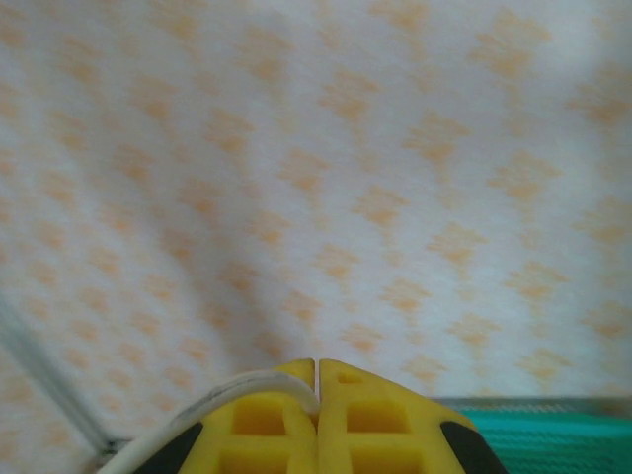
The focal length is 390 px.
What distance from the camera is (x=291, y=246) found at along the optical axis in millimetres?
477

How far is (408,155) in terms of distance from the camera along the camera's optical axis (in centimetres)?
38.7

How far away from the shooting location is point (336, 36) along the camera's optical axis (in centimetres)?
35.0

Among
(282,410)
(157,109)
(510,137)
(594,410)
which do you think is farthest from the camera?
(594,410)

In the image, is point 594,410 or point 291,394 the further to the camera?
point 594,410

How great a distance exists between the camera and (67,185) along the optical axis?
0.52 metres

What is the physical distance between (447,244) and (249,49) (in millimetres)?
288

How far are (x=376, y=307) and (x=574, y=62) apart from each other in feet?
1.06

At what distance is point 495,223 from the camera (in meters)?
0.40

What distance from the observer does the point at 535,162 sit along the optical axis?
359mm

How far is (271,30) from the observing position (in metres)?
0.36

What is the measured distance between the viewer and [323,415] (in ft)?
0.21

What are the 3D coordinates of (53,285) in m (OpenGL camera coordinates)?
(-0.443, -0.087, -0.637)

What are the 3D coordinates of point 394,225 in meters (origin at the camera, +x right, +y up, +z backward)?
(0.083, 0.009, -0.428)

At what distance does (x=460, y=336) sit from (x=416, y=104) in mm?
288

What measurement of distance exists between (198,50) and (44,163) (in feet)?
0.95

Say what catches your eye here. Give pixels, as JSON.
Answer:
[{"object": "white cable", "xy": [238, 391]}]

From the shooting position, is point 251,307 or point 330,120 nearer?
point 330,120
